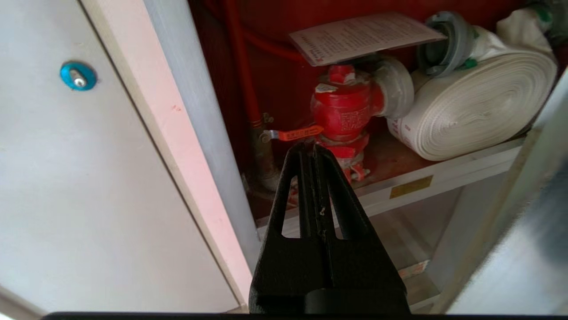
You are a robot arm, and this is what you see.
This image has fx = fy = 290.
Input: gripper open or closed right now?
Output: The gripper is closed, with its fingers together.
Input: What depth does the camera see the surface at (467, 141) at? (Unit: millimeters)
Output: 589
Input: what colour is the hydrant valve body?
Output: red
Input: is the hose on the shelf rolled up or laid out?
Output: rolled up
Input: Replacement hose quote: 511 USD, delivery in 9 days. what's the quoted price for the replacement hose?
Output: The replacement hose is quoted at 511 USD.
